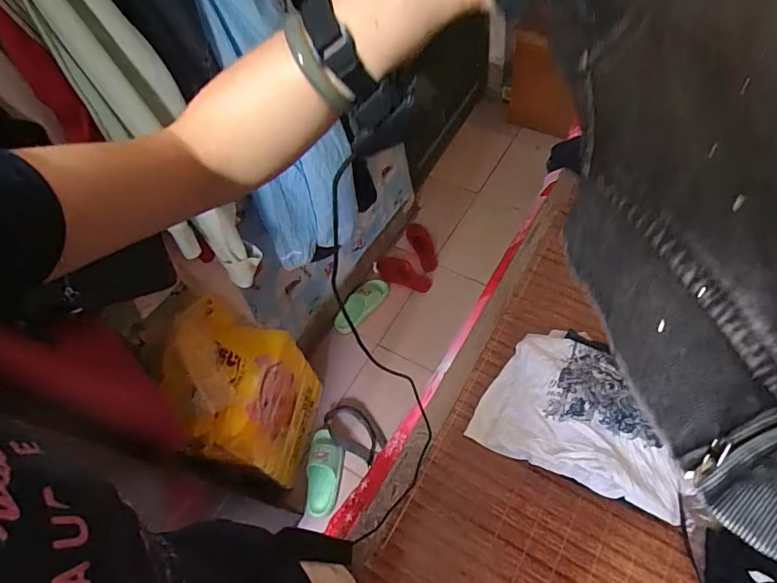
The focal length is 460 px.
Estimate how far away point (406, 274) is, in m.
1.688
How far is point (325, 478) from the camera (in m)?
1.308
